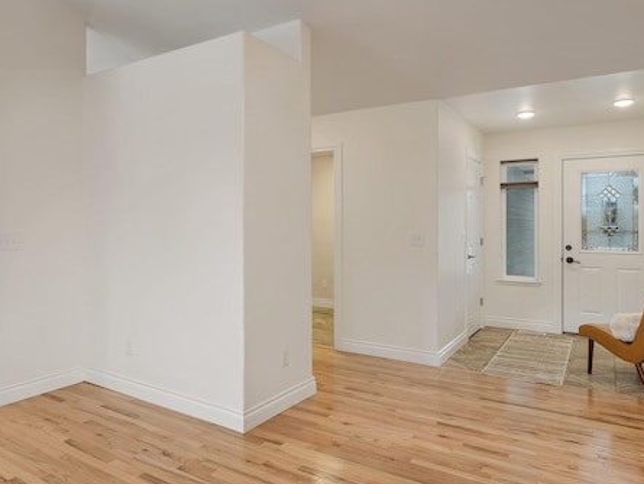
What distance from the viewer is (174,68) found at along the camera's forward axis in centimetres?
316

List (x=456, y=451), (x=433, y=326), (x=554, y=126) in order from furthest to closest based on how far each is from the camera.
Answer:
(x=554, y=126), (x=433, y=326), (x=456, y=451)

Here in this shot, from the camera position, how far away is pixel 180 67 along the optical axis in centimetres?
313

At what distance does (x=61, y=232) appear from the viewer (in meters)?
3.56

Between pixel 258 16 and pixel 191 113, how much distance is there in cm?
93

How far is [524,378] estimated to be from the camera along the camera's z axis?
161 inches

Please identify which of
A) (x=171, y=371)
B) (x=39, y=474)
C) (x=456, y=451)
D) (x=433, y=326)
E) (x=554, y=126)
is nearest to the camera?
(x=39, y=474)

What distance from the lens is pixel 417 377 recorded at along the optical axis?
4071 millimetres

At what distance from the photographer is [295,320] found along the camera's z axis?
3.38m

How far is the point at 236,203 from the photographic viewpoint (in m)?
2.89

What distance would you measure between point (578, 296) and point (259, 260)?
14.4ft

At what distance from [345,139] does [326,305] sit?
3.37m

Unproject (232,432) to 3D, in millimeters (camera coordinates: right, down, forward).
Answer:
(-538, 1134, 2882)

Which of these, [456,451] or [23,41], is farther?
[23,41]

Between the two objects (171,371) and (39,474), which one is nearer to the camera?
(39,474)

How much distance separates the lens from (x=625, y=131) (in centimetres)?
548

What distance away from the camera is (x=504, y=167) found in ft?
20.1

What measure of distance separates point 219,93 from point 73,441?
2.20 m

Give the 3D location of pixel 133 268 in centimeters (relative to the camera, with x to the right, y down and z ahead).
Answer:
(-135, 19, 340)

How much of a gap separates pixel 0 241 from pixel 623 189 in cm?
601

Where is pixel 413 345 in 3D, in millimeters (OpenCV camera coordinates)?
(829, 949, 4539)

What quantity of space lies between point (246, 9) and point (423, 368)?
3.22 m

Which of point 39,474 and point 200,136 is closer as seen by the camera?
point 39,474
